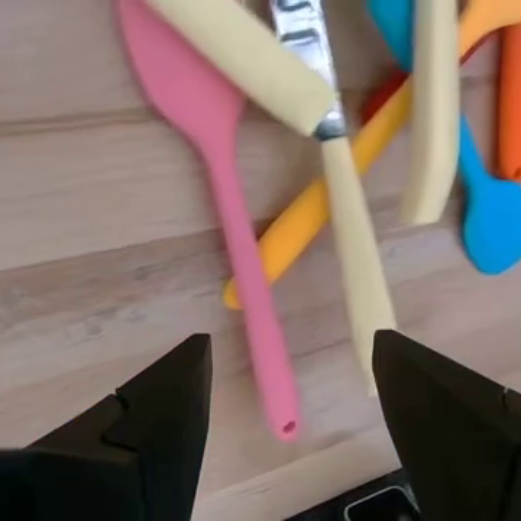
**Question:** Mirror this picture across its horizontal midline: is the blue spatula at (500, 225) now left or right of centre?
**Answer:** Right

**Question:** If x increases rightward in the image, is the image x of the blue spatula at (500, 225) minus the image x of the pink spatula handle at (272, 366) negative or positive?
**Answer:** Positive

